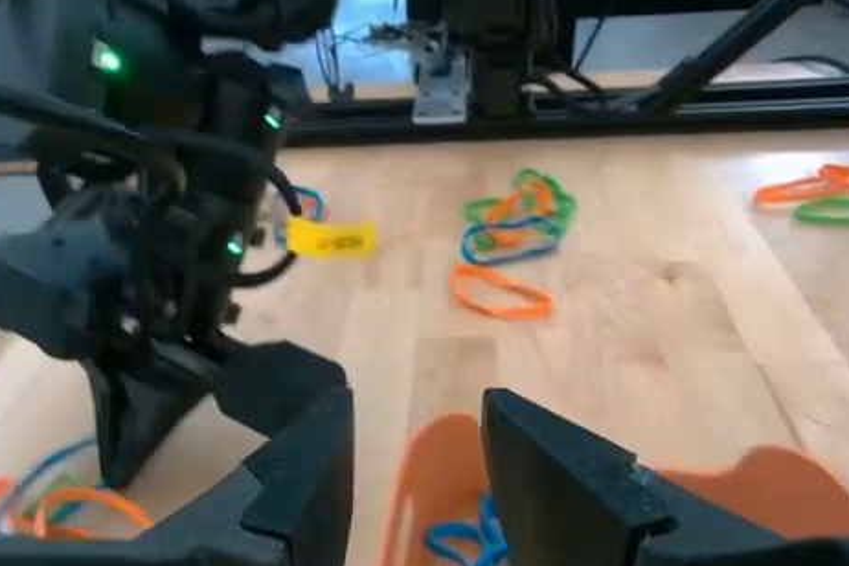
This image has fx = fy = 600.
- I need to know whether the orange basket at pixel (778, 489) is less than 9.1 centimetres from the hand's fingertips. Reply YES or NO.
- NO
